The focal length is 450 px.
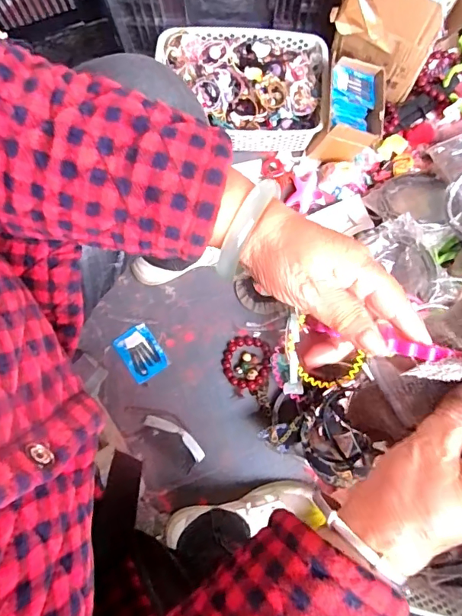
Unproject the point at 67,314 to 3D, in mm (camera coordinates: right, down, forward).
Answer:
(-129, 4, 363)

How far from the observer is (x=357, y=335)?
27.1 cm

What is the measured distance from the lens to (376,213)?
0.786 meters

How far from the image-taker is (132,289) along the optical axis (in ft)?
2.633

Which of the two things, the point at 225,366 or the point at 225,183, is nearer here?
the point at 225,183

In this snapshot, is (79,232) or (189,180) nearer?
(189,180)

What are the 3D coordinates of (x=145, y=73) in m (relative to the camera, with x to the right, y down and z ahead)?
(-0.071, -0.197, 0.367)

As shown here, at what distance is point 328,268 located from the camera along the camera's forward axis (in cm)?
27.1

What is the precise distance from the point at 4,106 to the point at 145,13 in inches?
26.72

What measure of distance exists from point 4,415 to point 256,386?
1.874 ft

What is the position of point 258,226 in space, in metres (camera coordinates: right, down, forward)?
(0.017, -0.051, 0.278)

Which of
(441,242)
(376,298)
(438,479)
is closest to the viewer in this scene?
(438,479)

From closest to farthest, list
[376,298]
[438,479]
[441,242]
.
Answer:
[438,479]
[376,298]
[441,242]

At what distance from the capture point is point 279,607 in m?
0.246

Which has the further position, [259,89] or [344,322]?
[259,89]

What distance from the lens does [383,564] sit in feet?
0.815

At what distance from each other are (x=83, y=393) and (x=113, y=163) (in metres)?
0.146

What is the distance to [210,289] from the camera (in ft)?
2.642

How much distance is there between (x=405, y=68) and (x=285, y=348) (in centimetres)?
50.5

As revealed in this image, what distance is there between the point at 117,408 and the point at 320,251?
608 millimetres

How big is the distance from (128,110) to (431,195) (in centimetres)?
66.5

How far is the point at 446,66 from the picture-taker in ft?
2.780

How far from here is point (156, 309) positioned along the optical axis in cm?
80.4
